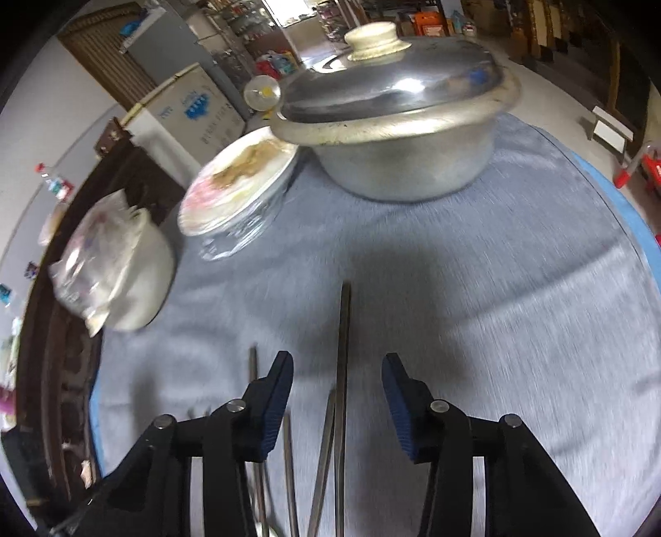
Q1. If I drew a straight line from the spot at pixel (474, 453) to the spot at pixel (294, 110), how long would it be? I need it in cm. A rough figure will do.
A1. It comes to 22 cm.

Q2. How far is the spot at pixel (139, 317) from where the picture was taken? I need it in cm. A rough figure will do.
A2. I'd estimate 27 cm.

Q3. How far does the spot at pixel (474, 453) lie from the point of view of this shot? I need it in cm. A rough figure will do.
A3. I'd estimate 6 cm.

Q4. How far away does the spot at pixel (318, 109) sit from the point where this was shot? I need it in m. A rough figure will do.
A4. 0.14 m from the camera.

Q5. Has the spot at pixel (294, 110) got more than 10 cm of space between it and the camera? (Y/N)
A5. Y

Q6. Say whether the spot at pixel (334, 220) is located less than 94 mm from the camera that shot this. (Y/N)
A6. N

